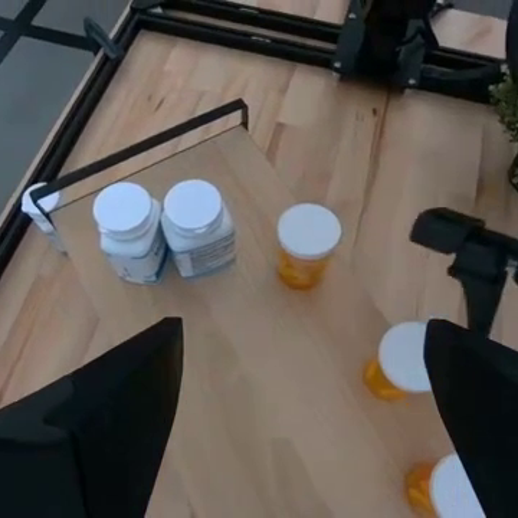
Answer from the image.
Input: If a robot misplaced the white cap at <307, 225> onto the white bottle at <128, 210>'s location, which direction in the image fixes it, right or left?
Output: right
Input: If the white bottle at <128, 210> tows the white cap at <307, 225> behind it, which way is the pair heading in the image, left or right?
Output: left
